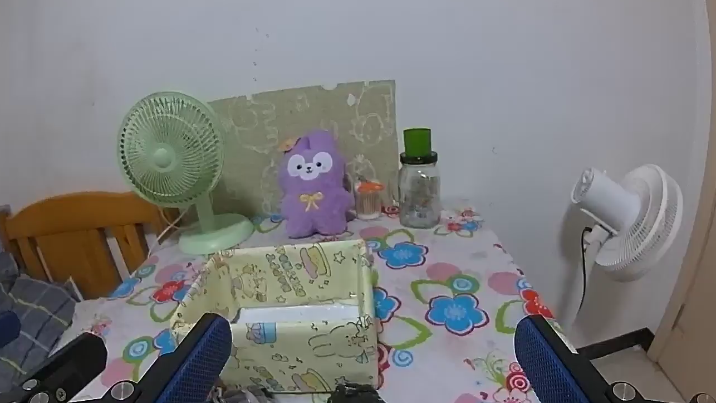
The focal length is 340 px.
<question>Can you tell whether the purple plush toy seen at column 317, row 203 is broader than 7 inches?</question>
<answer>No.</answer>
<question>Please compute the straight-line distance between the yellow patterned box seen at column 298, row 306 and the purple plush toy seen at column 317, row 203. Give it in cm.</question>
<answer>Roughly 25.3 centimetres.</answer>
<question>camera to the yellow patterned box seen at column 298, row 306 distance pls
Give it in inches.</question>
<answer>Roughly 17.0 inches.</answer>
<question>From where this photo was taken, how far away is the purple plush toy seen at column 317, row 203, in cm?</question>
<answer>Roughly 64.1 centimetres.</answer>
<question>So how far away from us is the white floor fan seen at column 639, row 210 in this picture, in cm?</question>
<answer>Roughly 58.7 centimetres.</answer>
